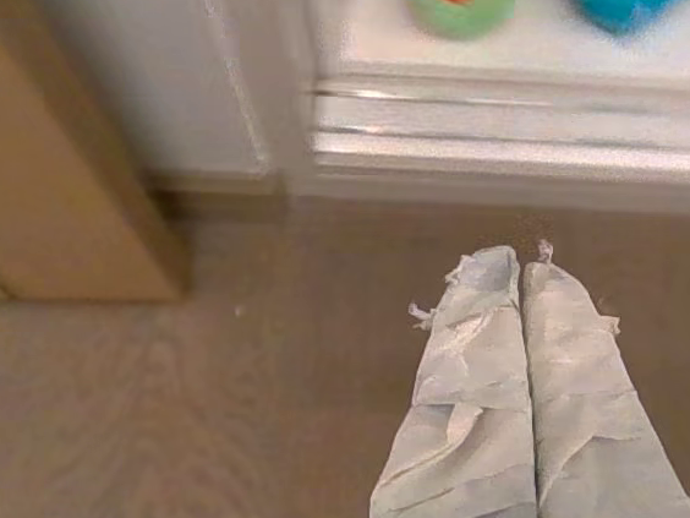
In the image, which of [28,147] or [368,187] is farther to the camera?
[368,187]

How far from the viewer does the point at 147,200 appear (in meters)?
0.66

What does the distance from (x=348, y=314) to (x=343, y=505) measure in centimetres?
17.8

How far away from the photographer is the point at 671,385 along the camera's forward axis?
0.69m

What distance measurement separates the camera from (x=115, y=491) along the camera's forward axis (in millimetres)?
701

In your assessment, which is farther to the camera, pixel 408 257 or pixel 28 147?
pixel 408 257

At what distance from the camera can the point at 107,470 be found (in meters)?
0.71

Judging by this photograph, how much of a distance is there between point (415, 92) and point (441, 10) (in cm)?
7.9

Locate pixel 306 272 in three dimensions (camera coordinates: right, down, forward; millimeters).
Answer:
(-35, 14, 782)

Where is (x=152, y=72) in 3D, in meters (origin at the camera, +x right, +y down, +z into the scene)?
(-0.152, -0.148, 0.672)

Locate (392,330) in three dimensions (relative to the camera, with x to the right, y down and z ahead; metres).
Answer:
(0.046, 0.067, 0.744)

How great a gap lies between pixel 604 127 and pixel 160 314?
463mm

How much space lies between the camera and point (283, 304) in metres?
0.77

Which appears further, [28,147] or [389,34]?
[389,34]

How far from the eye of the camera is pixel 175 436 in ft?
2.36

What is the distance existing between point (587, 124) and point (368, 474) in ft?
1.29

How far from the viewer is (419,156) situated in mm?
763

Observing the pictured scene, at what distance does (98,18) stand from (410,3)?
0.31 m

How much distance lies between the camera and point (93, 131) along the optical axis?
54.8cm

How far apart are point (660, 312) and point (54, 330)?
573 mm

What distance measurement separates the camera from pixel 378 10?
0.80m
